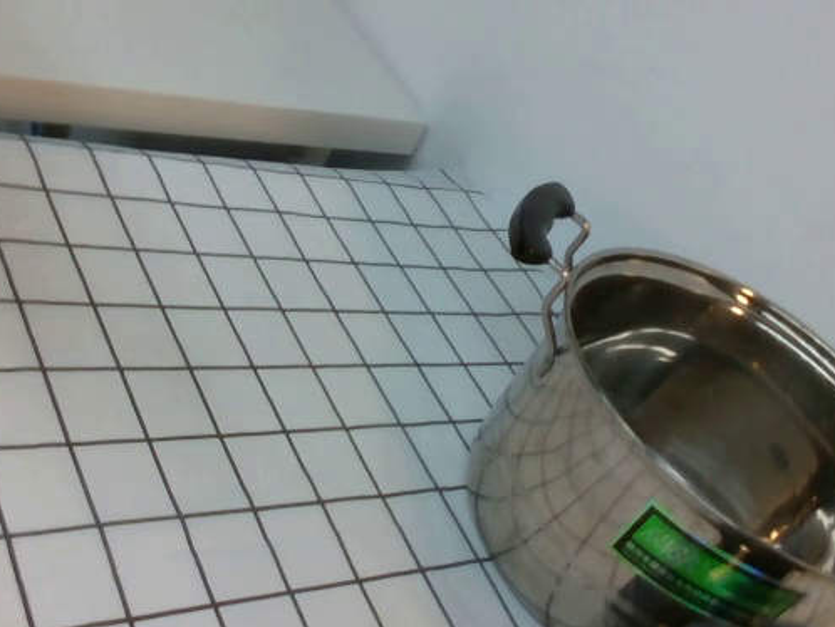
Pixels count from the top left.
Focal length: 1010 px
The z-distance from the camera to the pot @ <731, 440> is 64.5 cm.
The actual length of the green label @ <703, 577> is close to 7.9 cm.
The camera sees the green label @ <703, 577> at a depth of 46.5 cm.
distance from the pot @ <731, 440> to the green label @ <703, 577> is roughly 20.6 cm
